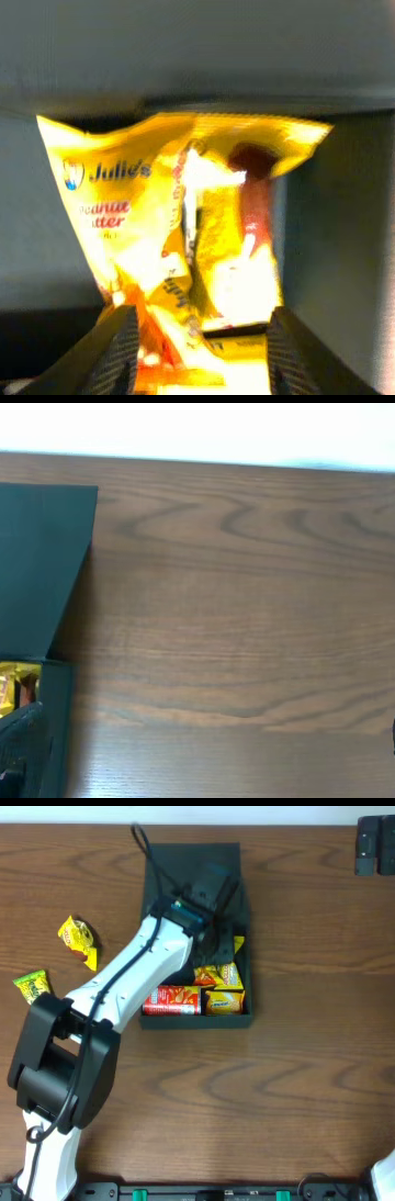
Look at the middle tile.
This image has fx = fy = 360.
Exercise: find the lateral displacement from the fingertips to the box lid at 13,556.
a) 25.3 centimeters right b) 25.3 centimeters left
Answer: b) 25.3 centimeters left
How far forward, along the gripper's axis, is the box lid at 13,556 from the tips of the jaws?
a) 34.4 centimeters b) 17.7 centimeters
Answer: a) 34.4 centimeters
